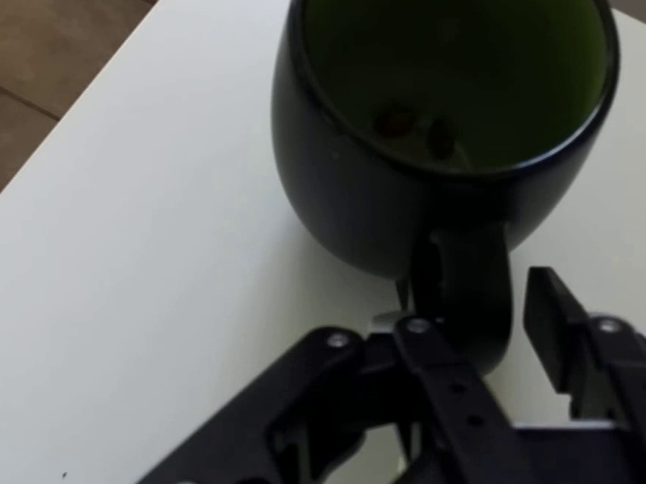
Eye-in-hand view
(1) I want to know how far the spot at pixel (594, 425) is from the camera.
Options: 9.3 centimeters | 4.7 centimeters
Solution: 9.3 centimeters
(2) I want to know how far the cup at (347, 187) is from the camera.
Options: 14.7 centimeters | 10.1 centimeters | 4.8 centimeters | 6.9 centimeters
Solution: 14.7 centimeters
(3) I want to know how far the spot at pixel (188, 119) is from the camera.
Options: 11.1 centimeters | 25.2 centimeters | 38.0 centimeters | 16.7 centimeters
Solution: 25.2 centimeters
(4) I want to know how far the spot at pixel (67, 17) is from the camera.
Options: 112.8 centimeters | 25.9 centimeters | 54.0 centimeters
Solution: 112.8 centimeters
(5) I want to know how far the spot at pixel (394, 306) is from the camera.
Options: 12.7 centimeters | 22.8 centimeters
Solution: 22.8 centimeters
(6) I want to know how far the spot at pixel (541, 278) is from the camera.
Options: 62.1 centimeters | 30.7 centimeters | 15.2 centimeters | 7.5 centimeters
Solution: 15.2 centimeters
